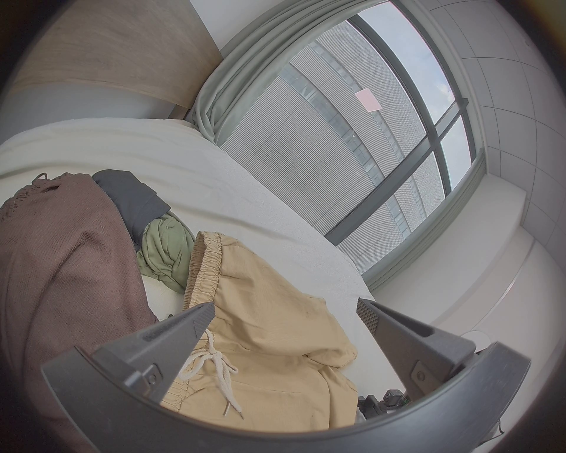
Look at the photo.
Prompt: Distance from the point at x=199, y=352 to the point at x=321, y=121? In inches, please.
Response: 52.6 inches

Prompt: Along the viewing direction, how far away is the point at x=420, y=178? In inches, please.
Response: 48.4 inches

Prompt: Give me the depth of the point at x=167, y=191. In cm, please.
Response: 30.0 centimetres

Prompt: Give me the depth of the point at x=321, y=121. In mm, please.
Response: 998 millimetres

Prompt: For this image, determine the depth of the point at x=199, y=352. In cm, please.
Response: 13.2 centimetres

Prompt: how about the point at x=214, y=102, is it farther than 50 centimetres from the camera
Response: yes

